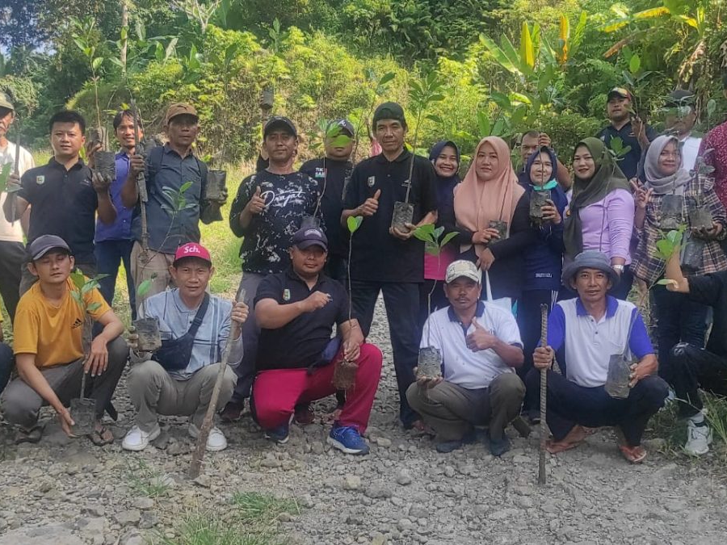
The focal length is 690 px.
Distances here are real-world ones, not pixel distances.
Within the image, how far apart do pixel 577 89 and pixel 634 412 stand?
7882 millimetres

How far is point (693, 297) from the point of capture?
3.95 m

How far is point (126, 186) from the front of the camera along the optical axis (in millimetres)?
4421

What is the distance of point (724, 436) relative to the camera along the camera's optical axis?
365cm

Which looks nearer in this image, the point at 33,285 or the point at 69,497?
the point at 69,497

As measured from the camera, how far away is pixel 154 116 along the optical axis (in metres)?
13.3

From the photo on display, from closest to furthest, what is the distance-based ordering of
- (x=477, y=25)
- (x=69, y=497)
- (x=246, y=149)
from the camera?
(x=69, y=497)
(x=246, y=149)
(x=477, y=25)

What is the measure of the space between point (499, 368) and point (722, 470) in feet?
4.17

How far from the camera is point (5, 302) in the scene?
484 centimetres

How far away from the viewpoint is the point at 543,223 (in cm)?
420

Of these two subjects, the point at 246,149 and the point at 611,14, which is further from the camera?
the point at 246,149

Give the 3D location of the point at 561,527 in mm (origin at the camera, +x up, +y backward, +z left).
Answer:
(-1178, -3176, -912)

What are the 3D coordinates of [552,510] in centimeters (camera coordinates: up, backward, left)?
(-115, -332, -91)

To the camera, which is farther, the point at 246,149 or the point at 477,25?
the point at 477,25

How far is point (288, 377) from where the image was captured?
4.04m

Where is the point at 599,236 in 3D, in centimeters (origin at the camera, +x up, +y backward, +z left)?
(22, -419, -144)

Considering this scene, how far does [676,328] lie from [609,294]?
20.2 inches

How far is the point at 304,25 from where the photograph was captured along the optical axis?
19.3 m

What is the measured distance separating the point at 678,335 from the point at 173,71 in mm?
12402

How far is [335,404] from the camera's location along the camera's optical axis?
4.82 m

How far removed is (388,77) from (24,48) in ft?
12.9

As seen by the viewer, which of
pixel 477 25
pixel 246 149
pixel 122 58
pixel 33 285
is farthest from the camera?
pixel 477 25

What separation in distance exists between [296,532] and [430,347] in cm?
119
